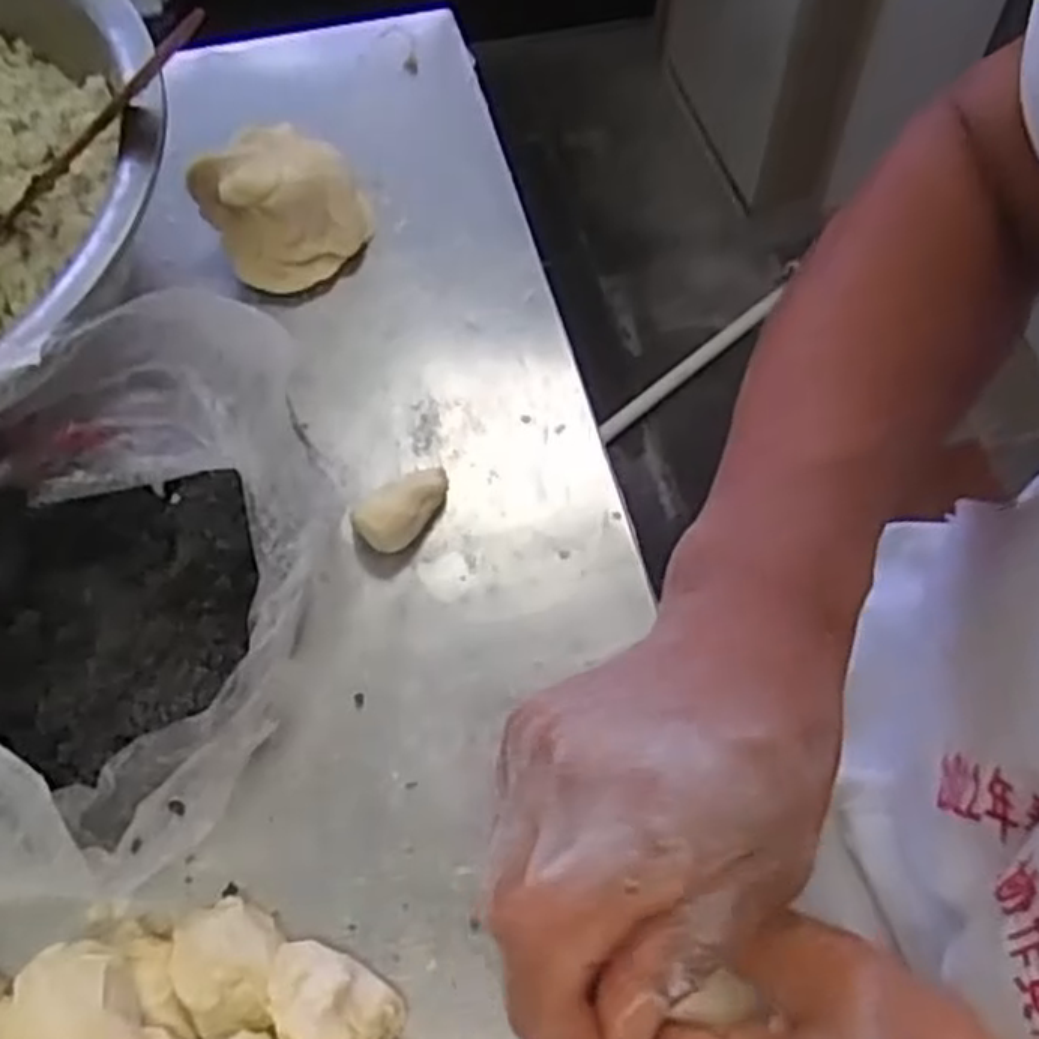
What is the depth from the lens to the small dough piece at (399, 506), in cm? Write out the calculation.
Opposite edges: (358, 535), (447, 476)
Physical size across the view ≈ 5.1 cm
Size in pixels = √((447 - 358)² + (535 - 476)²) = 107 px
Focal length ≈ 1060 px
Distance = focal length × physical size / size in pixels = 1060 × 5.1 / 107 = 50.5 cm
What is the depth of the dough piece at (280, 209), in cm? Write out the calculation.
Opposite edges: (243, 132), (329, 281)
Physical size across the view ≈ 9.5 cm
Size in pixels = √((329 - 243)² + (281 - 132)²) = 172 px
Distance = focal length × physical size / size in pixels = 1060 × 9.5 / 172 = 58.5 cm
